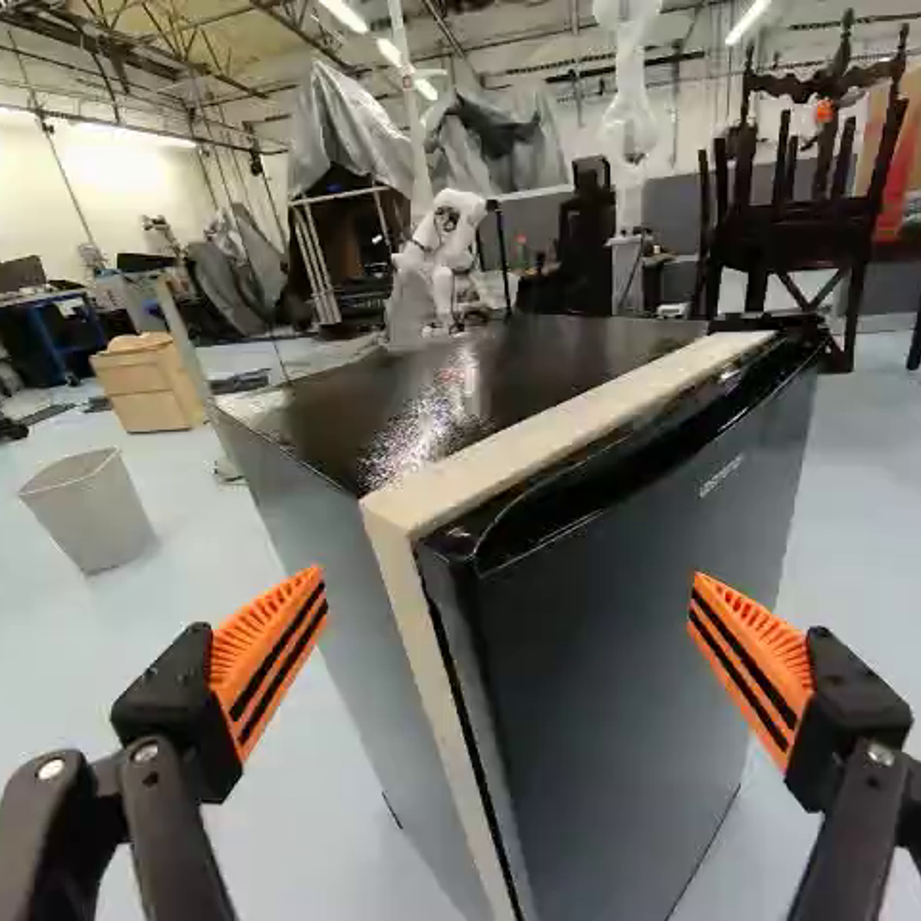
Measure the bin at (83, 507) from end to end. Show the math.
True size ≈ 41.0 cm
Opposite edges: (63, 458), (108, 566)
Size in pixels = √((108 − 63)² + (566 − 458)²) = 117 px
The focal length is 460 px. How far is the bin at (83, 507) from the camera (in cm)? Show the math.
Depth = focal length × true size ÷ size in pixels = 460 × 41.0 ÷ 117 = 161.2 cm
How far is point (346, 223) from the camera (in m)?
4.93
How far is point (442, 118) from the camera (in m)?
3.17
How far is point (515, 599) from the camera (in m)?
0.22
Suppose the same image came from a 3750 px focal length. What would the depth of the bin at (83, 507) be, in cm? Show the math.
Depth = focal length × true size ÷ size in pixels = 3750 × 41.0 ÷ 117 = 1314.1 cm
